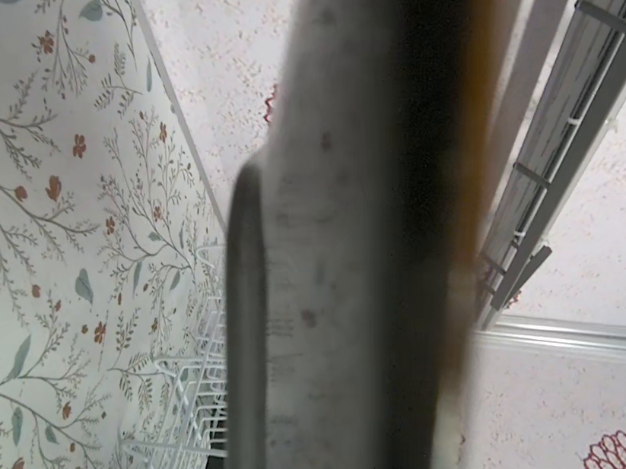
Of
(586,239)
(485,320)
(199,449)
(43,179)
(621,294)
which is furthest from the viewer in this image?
(485,320)

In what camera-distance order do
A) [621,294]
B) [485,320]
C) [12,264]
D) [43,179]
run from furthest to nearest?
[485,320] → [621,294] → [43,179] → [12,264]

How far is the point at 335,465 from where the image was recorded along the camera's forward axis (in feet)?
0.228

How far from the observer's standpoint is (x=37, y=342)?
32.5 cm

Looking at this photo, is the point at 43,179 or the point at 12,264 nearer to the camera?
the point at 12,264

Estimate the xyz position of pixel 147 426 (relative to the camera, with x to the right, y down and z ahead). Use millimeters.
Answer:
(-169, 178, 505)

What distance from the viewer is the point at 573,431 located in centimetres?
88.4

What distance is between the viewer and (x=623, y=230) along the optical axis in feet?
2.282

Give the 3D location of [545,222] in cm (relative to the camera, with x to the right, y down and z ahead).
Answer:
(20.2, -1.1, 47.1)

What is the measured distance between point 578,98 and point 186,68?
1.241 feet

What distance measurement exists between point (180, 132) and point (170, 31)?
98mm

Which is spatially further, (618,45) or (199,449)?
(199,449)

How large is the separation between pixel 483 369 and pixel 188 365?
0.564 metres

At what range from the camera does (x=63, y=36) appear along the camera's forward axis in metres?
0.327

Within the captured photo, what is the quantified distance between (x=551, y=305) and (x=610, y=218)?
25.1 centimetres

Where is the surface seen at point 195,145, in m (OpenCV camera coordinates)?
(-0.147, -0.101, 0.605)

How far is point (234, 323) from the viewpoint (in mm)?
71

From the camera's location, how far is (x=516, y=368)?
93.8 centimetres

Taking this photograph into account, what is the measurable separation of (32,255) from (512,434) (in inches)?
32.13

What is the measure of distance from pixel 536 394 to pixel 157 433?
26.03 inches

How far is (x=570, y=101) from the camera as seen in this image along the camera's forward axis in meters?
0.382

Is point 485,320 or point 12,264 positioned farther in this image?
point 485,320

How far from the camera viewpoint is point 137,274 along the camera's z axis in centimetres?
46.3
